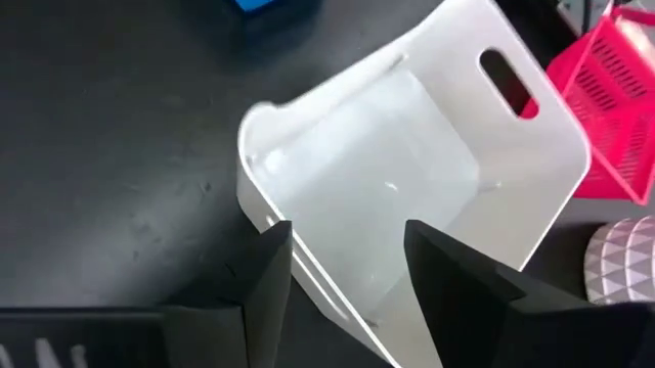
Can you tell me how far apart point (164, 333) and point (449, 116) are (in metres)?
0.278

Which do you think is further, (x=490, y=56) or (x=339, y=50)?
(x=490, y=56)

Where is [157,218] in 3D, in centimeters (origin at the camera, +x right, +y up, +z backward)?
(-9.1, -1.8, -18.2)

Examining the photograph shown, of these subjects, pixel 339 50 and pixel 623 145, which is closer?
pixel 339 50

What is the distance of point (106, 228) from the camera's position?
0.565 ft

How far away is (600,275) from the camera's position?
0.284m

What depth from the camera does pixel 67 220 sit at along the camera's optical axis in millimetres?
167

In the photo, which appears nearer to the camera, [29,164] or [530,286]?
[530,286]

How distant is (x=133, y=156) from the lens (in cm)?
18.5

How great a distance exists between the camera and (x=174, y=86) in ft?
0.662

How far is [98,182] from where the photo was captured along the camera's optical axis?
0.576 feet

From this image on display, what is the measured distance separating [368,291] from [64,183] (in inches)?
7.25

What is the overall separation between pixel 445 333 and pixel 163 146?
17.5 cm

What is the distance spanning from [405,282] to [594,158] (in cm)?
18.1

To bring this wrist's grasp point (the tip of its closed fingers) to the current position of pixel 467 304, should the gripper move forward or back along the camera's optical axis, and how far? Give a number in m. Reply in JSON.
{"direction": "back", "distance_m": 0.040}

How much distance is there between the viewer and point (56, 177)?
0.169 meters

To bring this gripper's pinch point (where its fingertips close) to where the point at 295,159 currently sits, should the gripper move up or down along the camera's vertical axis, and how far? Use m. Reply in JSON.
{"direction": "up", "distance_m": 0.035}

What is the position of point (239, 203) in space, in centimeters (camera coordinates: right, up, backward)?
(-5.0, -1.2, -20.0)

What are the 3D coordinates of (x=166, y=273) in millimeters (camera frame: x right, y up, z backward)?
(-84, -48, -178)

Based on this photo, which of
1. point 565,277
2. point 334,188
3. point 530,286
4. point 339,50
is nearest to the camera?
point 530,286

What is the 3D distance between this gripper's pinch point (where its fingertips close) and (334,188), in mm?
119

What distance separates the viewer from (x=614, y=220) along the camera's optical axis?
335 mm

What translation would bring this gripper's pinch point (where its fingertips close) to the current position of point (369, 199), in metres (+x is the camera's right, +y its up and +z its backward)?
(0.022, 0.008, -0.126)

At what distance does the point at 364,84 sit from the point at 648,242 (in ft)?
0.858

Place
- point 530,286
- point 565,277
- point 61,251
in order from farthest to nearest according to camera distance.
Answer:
point 565,277 > point 61,251 > point 530,286

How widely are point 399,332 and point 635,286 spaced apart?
214 millimetres

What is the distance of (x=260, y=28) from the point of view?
0.233 metres
